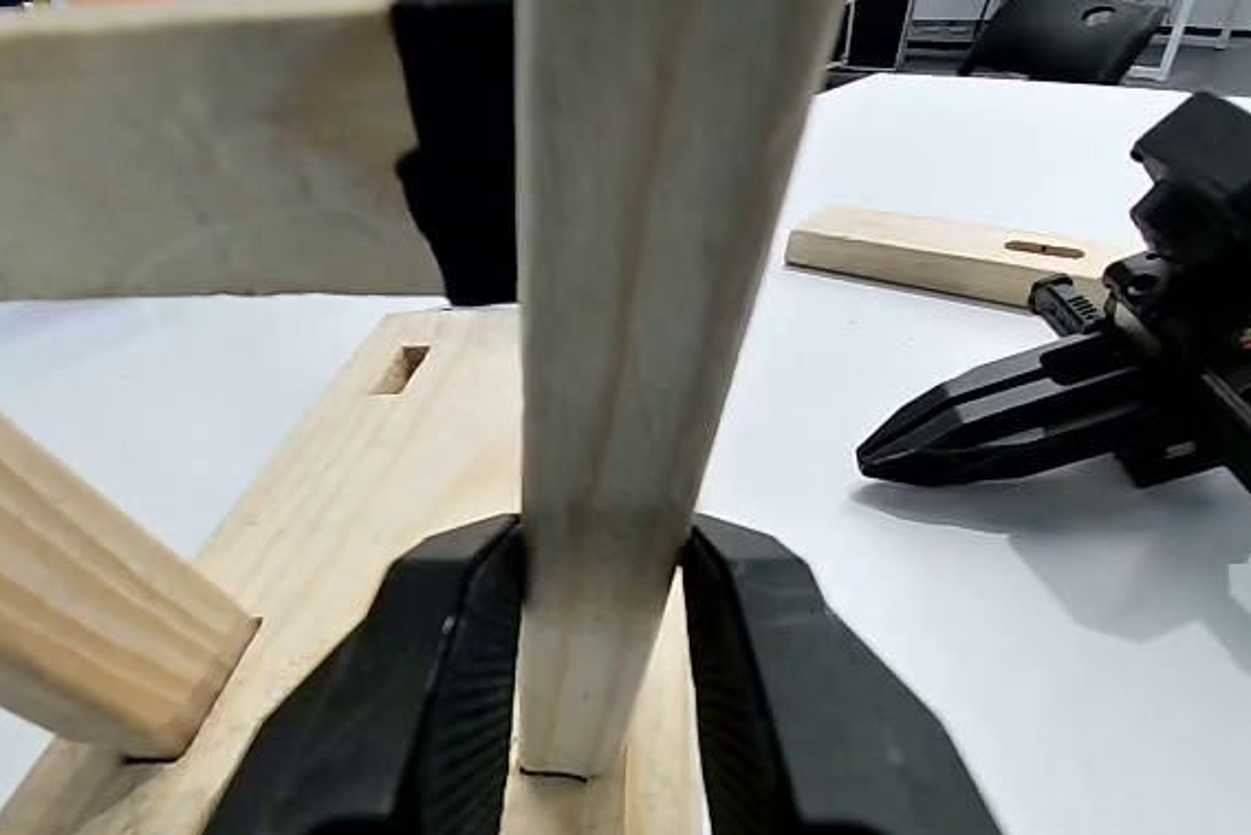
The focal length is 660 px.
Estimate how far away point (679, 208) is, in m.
0.055
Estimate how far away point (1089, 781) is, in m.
0.136
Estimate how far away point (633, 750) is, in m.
0.124
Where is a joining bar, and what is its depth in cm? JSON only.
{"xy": [137, 144], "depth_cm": 6.5}
